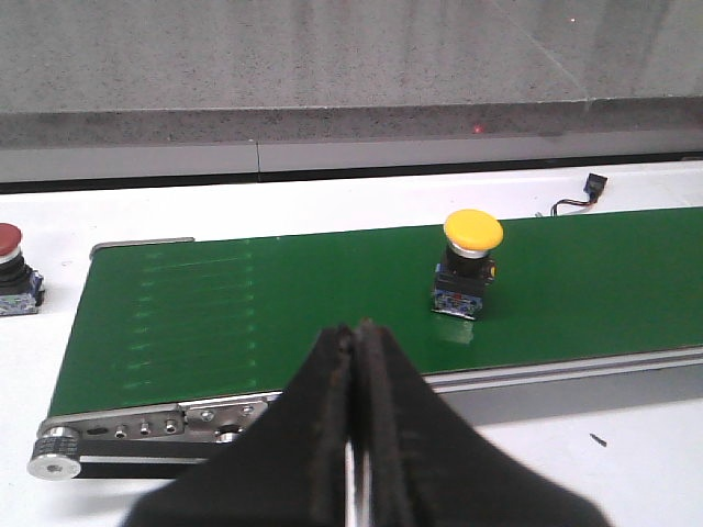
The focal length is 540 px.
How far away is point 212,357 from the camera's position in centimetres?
35.4

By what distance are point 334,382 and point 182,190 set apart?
0.551 metres

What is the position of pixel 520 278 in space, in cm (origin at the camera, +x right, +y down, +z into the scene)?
(13.1, 3.0, 42.1)

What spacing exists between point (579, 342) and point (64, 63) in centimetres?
59.7

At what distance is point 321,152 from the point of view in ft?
2.016

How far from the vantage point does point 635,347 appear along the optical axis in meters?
0.375

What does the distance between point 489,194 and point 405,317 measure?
0.936 feet

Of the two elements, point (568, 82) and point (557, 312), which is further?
point (568, 82)

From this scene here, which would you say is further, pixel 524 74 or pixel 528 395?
pixel 524 74

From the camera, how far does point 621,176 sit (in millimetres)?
662

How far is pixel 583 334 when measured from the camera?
1.251ft

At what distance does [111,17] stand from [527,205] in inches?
23.12

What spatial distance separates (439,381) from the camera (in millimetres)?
355

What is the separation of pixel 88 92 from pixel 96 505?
39.9cm

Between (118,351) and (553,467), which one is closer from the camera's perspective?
(118,351)

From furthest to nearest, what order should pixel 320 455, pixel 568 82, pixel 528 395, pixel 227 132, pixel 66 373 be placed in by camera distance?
pixel 568 82
pixel 227 132
pixel 528 395
pixel 66 373
pixel 320 455

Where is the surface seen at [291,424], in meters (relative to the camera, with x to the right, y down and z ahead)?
(-0.009, 0.026, 0.076)

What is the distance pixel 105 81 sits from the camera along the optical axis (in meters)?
0.579

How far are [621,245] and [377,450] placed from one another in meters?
0.441

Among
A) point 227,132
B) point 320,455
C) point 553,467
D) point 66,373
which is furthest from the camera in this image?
point 227,132

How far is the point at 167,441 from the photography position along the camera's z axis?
0.322m

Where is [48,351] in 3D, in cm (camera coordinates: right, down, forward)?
(-24.2, 9.0, 43.3)

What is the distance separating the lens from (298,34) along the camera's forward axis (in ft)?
2.332
